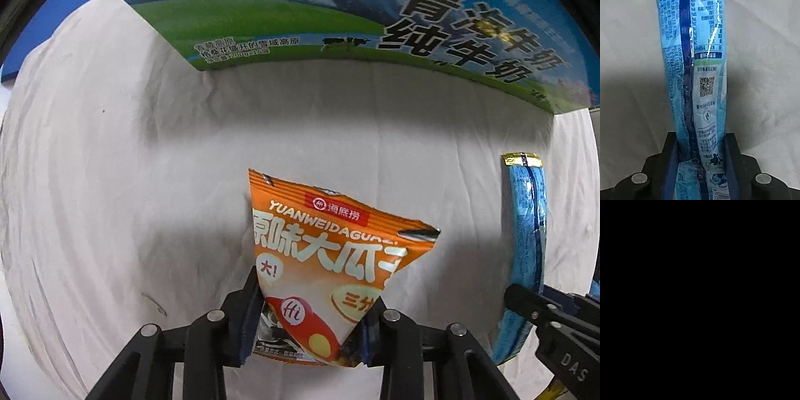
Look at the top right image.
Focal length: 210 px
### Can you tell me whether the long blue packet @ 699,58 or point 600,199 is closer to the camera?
point 600,199

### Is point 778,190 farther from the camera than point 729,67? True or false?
false

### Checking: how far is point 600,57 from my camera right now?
10.7 centimeters

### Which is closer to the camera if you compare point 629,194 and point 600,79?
point 629,194

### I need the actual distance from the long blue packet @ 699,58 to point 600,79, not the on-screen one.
6.3 centimeters

